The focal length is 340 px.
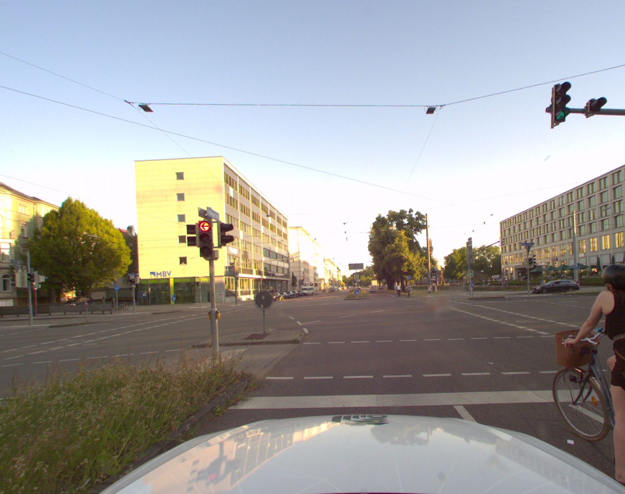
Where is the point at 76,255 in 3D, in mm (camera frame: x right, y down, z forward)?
(-30036, 1410, 48788)

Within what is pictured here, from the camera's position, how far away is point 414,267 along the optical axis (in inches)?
2216

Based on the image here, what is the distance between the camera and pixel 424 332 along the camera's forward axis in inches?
421

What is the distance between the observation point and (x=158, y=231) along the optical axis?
57737 millimetres

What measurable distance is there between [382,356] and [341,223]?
49.1ft

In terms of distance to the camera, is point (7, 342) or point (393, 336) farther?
point (7, 342)

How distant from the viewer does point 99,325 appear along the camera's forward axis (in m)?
20.9

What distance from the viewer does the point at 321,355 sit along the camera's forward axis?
780cm

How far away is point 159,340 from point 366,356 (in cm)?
883

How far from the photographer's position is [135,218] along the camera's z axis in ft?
192

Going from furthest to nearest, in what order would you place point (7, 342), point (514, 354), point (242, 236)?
point (242, 236) → point (7, 342) → point (514, 354)

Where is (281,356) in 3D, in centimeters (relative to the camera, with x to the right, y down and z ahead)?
(-67, 251, 783)

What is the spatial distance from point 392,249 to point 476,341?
169 ft

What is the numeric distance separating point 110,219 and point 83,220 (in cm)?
429

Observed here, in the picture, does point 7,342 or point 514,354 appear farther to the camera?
point 7,342

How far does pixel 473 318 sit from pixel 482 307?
4.86 metres

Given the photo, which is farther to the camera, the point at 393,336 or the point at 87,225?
the point at 87,225

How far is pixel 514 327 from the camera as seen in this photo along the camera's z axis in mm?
10950

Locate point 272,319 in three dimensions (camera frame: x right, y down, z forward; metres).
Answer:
(-1.94, 3.77, 17.87)

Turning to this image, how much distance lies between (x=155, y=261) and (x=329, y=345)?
5415 cm

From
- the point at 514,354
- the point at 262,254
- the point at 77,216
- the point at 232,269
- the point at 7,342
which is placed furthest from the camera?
the point at 262,254

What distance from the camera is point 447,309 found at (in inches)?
736

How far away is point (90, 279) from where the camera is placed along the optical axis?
5002 cm
